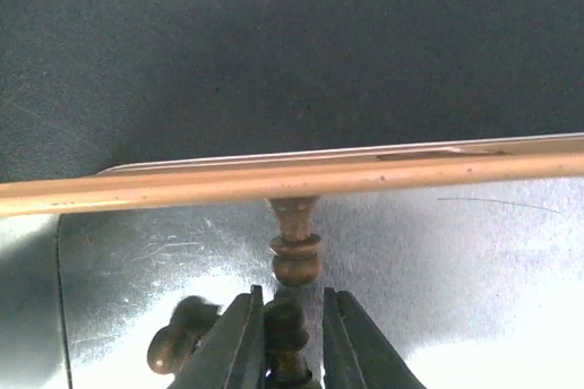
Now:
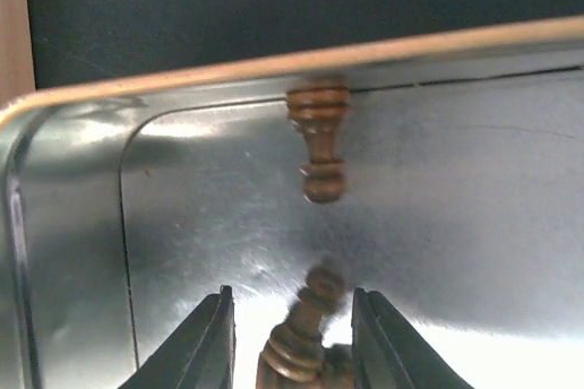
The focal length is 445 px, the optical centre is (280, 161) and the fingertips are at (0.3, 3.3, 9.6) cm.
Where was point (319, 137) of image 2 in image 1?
[292, 215]
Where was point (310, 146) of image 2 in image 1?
[282, 224]
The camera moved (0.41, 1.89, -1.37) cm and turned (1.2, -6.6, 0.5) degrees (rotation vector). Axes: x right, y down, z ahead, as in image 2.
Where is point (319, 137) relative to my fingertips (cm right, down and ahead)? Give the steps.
In image 1: (292, 215)
Lens distortion: small
Corrected for the turn = (292, 215) rotated by (-1.2, 6.6, -0.5) degrees = (344, 225)
Parallax in y = 225 - 137 = 88 px
Pixels from centre = 225 - 161 = 64 px
Depth = (focal length * move down - pixels from centre * move ahead) / parallax = (445 * 1.89 - 64 * (-1.37)) / 88 = (841.05 - (-87.68)) / 88 = 928.73 / 88 = 10.6 cm
Right of the camera = (x - centre x) * depth / focal length = (319 - 280) * 10.6 / 445 = 0.9 cm
Down from the camera = (y - centre y) * depth / focal length = (137 - 161) * 10.6 / 445 = -0.6 cm
Offset = (right, down, depth) - fingertips = (0.9, -0.6, 10.6) - (0.3, 3.3, 9.6) = (0.6, -3.9, 1.0) cm
Between the fingers? no
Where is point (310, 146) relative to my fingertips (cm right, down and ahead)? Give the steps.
In image 1: (282, 224)
Lens distortion: small
Corrected for the turn = (282, 224) rotated by (-1.2, 6.6, -0.5) degrees = (334, 234)
Parallax in y = 234 - 146 = 88 px
Pixels from centre = 234 - 161 = 73 px
Depth = (focal length * move down - pixels from centre * move ahead) / parallax = (445 * 1.89 - 73 * (-1.37)) / 88 = (841.05 - (-100.01)) / 88 = 941.06 / 88 = 10.7 cm
Right of the camera = (x - centre x) * depth / focal length = (310 - 280) * 10.7 / 445 = 0.7 cm
Down from the camera = (y - centre y) * depth / focal length = (146 - 161) * 10.7 / 445 = -0.4 cm
Offset = (right, down, depth) - fingertips = (0.7, -0.4, 10.7) - (0.3, 3.3, 9.6) = (0.4, -3.7, 1.1) cm
Between the fingers? no
